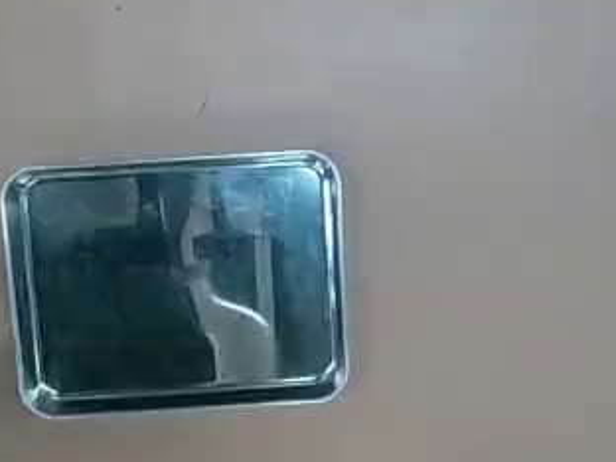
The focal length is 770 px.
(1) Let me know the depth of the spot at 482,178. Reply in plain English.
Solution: About 62.5 cm from the camera.
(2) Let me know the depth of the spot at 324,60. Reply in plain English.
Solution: About 60.3 cm from the camera.
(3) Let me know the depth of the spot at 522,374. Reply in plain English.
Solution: About 65.1 cm from the camera.
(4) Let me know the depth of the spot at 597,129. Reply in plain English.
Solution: About 62.6 cm from the camera.
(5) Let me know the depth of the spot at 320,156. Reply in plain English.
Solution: About 60.4 cm from the camera.
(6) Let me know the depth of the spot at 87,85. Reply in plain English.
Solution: About 59.2 cm from the camera.
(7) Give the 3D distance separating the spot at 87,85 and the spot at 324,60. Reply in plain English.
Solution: Close to 18.8 cm.
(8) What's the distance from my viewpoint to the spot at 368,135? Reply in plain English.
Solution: Roughly 61.4 cm from the viewpoint.
